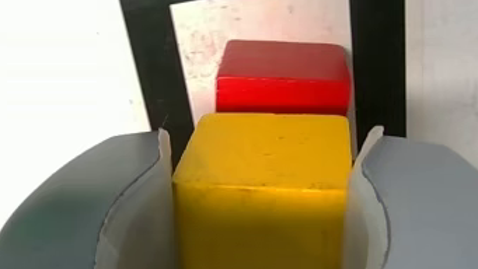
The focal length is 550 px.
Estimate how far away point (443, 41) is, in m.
0.19
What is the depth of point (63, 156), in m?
0.23
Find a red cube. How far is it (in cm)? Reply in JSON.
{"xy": [281, 77], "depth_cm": 16.4}
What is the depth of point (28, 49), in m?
0.21
